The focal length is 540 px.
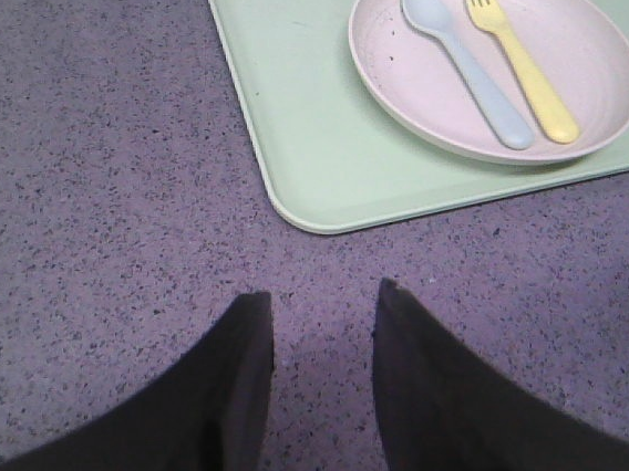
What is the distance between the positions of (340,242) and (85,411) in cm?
14.8

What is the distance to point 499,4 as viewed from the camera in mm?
412

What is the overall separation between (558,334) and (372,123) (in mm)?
165

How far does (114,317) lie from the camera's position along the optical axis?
0.27 metres

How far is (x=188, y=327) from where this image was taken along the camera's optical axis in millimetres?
273

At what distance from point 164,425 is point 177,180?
0.26 metres

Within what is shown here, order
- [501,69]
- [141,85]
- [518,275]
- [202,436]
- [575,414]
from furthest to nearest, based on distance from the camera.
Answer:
[501,69], [141,85], [518,275], [575,414], [202,436]

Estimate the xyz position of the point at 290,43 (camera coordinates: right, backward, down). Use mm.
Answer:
(-17, -379, -137)

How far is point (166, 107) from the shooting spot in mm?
342

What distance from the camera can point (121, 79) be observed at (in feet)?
1.15

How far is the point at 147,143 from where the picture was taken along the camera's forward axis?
0.33 metres

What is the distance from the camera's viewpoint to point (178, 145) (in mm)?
328

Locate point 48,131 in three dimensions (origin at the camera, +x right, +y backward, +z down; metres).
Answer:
(-0.158, -0.324, -0.062)

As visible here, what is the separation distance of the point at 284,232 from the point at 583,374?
170 mm

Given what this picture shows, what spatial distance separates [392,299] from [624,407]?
0.735 feet

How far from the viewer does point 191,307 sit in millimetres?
278

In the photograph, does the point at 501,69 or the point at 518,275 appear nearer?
the point at 518,275

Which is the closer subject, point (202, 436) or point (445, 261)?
point (202, 436)

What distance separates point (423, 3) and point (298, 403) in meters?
0.30

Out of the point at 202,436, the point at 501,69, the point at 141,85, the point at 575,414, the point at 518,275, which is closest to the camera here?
the point at 202,436

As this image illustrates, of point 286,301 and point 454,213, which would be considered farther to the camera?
point 454,213

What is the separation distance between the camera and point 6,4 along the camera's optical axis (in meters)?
0.38

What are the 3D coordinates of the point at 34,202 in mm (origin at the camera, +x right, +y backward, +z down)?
(-152, -300, -18)
